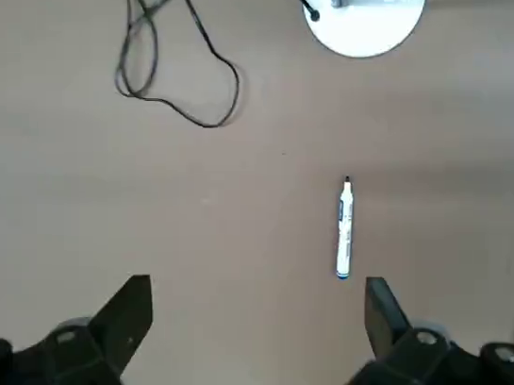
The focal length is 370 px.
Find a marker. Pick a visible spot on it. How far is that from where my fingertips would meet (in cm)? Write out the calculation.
Where the fingertips would meet: pixel (260, 282), depth ≈ 15.6 cm
Marker: pixel (343, 229), depth ≈ 47.0 cm
Ahead = object depth - fingertip depth = 47.0 - 15.6 = 31.4 cm
Right of the fingertips ≈ 9.0 cm
Down from the fingertips ≈ 3.4 cm
Total distance = √(ahead² + right² + down²) = √(31.4² + 9.0² + 3.4²) = 32.8 cm
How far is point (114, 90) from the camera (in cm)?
48.5
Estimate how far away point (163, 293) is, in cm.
52.8
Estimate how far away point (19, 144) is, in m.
0.516
